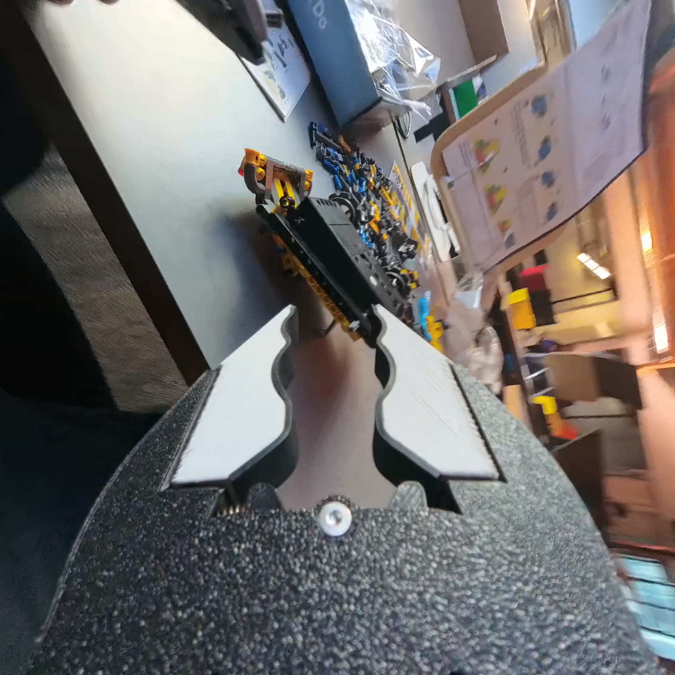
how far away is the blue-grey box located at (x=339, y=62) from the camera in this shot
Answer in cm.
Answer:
Roughly 30.7 cm.
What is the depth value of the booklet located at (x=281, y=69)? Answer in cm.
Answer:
Roughly 27.6 cm.
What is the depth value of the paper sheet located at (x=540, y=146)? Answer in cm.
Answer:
Roughly 52.7 cm.
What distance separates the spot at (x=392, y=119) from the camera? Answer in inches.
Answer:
Roughly 18.6 in.
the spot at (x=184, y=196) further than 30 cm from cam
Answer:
No.
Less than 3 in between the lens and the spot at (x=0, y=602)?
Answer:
No.
